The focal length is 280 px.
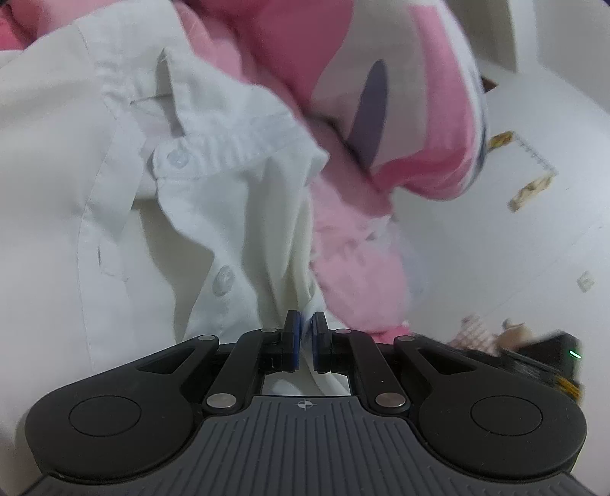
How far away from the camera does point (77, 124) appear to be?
3.11 inches

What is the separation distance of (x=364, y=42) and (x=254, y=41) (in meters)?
0.138

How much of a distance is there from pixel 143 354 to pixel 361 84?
35.9 centimetres

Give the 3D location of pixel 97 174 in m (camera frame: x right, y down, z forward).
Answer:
(-0.084, -0.031, 0.090)

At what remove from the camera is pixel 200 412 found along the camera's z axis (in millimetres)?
57

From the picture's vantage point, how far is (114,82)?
99 mm

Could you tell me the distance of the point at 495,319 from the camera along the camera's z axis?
113.7 cm

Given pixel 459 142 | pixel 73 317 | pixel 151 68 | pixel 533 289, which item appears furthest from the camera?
pixel 533 289

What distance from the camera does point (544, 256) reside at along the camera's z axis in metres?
1.076

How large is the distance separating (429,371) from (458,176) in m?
0.475

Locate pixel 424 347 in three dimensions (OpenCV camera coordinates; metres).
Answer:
(0.039, 0.031, 0.084)

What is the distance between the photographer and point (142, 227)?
0.115m

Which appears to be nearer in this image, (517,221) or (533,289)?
(533,289)

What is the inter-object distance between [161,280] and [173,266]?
0.010 metres

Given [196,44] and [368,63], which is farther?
[368,63]

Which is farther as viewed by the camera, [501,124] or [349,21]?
[501,124]

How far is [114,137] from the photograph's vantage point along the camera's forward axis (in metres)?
0.100

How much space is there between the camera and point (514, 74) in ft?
4.889

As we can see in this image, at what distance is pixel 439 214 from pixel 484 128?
1.209 meters

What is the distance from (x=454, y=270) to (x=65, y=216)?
1.551 meters

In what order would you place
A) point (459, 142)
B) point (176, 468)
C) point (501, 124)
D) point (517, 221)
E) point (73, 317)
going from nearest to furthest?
1. point (176, 468)
2. point (73, 317)
3. point (459, 142)
4. point (517, 221)
5. point (501, 124)

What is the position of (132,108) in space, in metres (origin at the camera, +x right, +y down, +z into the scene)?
(-0.092, -0.076, 0.117)

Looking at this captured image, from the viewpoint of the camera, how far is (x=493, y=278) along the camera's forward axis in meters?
1.214
